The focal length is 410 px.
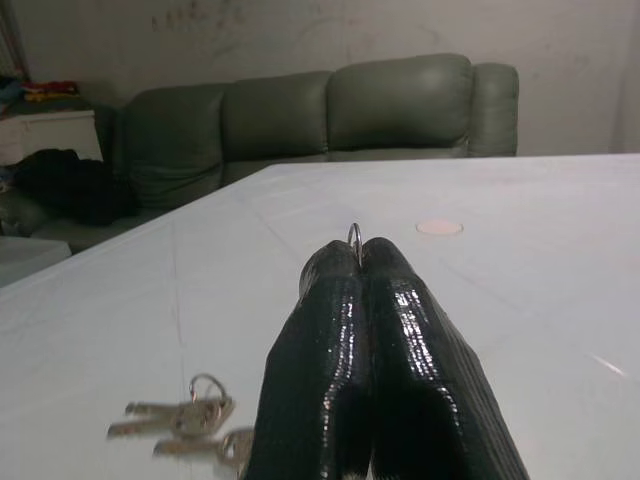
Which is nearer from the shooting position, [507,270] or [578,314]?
[578,314]

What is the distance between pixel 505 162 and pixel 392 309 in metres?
0.73

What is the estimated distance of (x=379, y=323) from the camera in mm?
65

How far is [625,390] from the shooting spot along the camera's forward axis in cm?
19.4

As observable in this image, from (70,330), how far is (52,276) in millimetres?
127

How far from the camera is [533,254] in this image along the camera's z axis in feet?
1.14

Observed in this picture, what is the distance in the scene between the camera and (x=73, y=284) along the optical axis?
1.201 ft

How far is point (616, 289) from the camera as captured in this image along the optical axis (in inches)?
11.13

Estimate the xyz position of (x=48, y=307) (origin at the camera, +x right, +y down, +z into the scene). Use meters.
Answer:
(-0.219, 0.057, 0.327)

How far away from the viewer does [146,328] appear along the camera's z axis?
28.5cm

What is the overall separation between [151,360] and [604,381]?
0.816ft

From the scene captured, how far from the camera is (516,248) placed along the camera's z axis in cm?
36.1

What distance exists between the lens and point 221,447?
180 millimetres

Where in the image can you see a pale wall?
(300, 39)

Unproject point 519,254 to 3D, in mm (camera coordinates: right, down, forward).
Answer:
(172, 15, 349)

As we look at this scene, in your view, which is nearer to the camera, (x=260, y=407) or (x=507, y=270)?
(x=260, y=407)

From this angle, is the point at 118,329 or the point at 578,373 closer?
the point at 578,373
